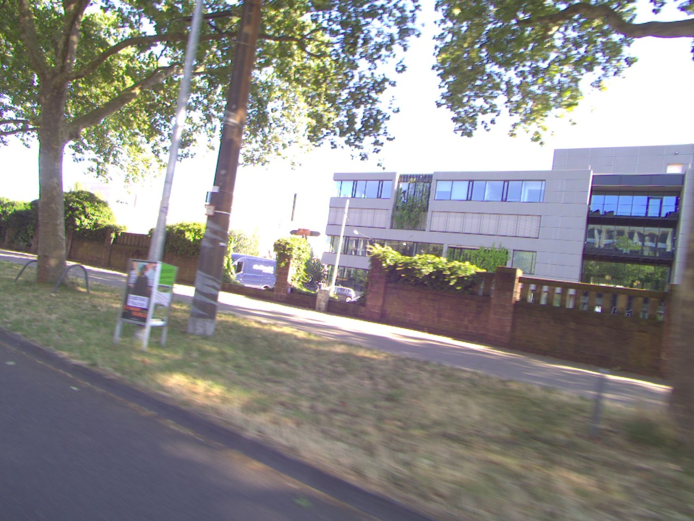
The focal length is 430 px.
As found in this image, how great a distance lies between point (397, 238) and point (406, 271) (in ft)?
128

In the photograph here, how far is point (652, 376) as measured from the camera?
1158 cm

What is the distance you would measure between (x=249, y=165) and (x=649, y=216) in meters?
40.3

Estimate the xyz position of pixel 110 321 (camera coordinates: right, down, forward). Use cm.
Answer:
(-447, 111, 812)

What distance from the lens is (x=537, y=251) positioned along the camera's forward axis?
45377 millimetres

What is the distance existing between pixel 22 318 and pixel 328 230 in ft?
175

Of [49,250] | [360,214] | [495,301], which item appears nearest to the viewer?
[49,250]

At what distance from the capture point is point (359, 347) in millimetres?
9318

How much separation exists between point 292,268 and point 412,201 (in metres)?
37.4

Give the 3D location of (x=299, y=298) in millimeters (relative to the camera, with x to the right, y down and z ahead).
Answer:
(-2041, 1558, 18279)

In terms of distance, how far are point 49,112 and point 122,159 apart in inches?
666

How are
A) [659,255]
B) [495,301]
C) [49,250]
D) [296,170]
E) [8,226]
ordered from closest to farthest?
[49,250]
[495,301]
[296,170]
[8,226]
[659,255]

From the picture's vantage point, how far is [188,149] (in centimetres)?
2079

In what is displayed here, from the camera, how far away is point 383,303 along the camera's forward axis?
16246mm

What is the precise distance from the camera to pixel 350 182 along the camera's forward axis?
195 ft

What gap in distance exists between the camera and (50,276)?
11.5 metres

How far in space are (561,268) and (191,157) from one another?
3800 cm

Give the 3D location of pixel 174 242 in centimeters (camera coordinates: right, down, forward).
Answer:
(-917, -94, 2293)

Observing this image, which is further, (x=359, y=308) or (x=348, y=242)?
(x=348, y=242)

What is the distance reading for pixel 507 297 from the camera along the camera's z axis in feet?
45.4

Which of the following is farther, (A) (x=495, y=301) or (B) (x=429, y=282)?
(B) (x=429, y=282)

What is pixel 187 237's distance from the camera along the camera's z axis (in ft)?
72.3

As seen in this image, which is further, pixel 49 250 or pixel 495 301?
pixel 495 301
